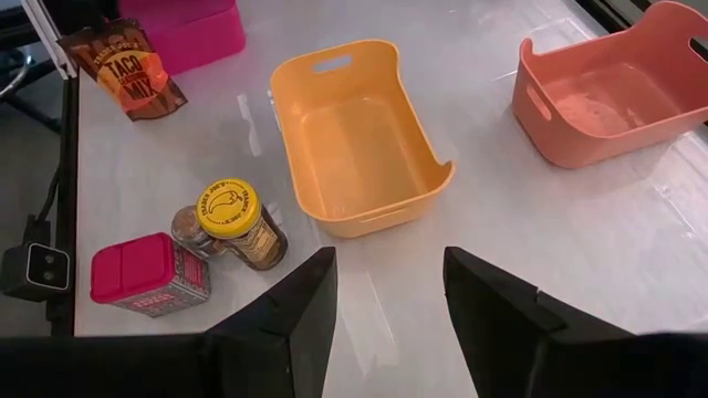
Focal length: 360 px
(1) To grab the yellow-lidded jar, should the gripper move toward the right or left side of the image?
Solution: left
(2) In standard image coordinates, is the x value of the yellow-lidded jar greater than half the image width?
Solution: no
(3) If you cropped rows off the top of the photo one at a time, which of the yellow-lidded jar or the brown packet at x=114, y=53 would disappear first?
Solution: the brown packet
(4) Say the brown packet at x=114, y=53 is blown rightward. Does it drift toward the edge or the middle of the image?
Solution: the middle
